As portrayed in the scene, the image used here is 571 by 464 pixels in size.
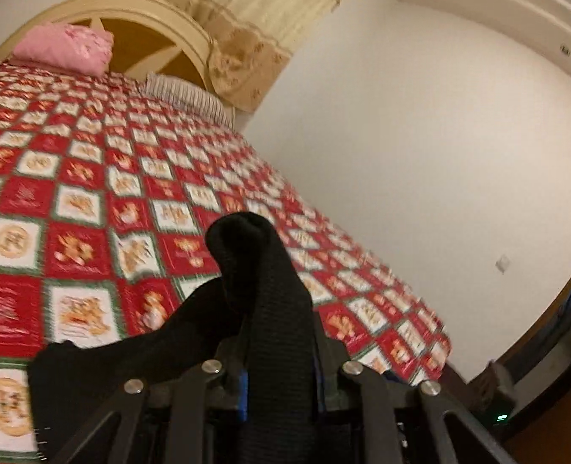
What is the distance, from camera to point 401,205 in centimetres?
145.2

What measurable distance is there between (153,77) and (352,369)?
1.68 m

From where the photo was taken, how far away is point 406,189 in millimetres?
1439

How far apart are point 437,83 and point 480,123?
0.41m

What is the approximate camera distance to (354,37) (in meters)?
1.76

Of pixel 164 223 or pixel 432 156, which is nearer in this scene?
pixel 164 223

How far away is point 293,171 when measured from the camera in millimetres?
2090

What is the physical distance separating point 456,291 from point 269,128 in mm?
1868

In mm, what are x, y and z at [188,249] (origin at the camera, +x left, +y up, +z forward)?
(151, -25, 383)

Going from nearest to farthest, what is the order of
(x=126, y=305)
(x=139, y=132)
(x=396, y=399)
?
(x=396, y=399) < (x=126, y=305) < (x=139, y=132)

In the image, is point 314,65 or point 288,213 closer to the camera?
point 288,213

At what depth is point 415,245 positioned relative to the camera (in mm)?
1375

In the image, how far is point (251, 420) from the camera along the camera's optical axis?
0.06 meters

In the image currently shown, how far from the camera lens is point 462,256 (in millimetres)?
1198

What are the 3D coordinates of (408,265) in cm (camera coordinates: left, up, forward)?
(-72.1, -18.8, 138.7)

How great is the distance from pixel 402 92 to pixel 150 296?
1872 mm

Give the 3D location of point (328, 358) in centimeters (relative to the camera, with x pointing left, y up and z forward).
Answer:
(-1.5, -4.3, 8.0)

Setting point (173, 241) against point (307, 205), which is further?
point (307, 205)

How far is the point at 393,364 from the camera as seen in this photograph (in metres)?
0.36

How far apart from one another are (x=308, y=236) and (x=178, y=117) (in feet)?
2.67

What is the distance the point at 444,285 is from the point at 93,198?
154.9 cm

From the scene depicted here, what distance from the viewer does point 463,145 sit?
1212mm

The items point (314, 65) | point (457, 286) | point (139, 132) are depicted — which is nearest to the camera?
point (139, 132)
